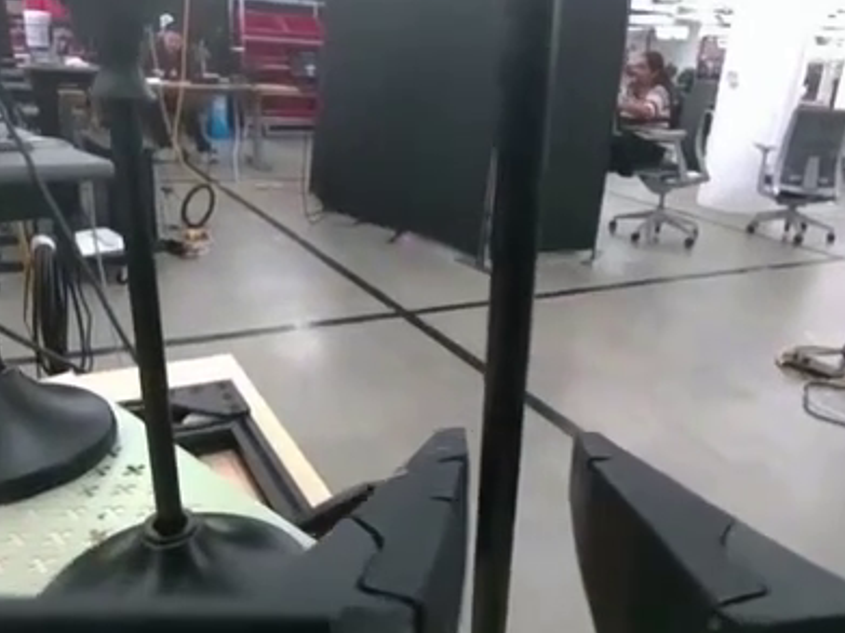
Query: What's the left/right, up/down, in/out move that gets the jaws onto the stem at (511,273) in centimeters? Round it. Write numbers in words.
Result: left by zero centimetres, then up by three centimetres, then back by two centimetres
